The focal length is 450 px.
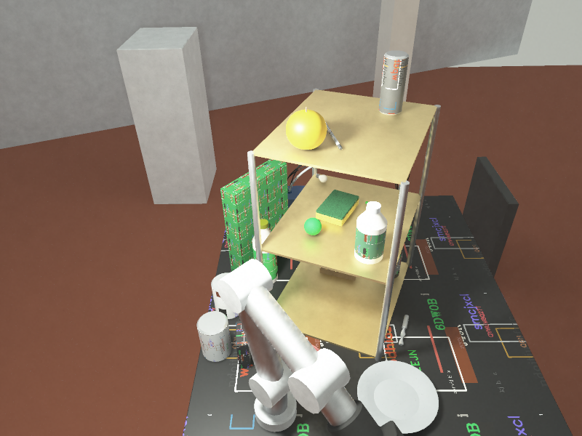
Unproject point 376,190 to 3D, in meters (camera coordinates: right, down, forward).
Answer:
(0.238, -0.078, 1.255)

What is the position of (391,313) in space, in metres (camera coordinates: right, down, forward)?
(0.273, 0.260, 1.226)

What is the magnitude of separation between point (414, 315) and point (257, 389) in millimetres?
515

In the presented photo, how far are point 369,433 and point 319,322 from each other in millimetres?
492

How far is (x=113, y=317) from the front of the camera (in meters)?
2.29

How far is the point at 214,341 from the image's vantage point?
106.9cm

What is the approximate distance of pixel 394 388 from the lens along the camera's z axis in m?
1.05

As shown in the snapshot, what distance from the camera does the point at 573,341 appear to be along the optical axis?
2118 millimetres

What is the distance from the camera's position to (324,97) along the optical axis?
114.1 centimetres

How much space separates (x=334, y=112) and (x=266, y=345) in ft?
1.81

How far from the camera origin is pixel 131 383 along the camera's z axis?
198.9 cm

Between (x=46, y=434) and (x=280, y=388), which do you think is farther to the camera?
(x=46, y=434)

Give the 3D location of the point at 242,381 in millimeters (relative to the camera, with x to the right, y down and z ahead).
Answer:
(-115, 390, 1073)

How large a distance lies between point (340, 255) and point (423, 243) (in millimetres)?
536

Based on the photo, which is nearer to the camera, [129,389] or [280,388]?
[280,388]

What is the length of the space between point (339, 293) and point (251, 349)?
465 mm

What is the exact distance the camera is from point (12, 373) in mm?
2040

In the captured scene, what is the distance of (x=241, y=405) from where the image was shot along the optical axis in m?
1.02

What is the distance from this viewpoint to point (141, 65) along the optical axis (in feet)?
8.32

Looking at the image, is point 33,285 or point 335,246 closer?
point 335,246

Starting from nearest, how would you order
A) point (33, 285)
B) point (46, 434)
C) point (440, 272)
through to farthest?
point (440, 272), point (46, 434), point (33, 285)

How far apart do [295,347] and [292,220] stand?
45.1 centimetres

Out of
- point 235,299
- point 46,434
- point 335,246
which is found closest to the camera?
point 235,299
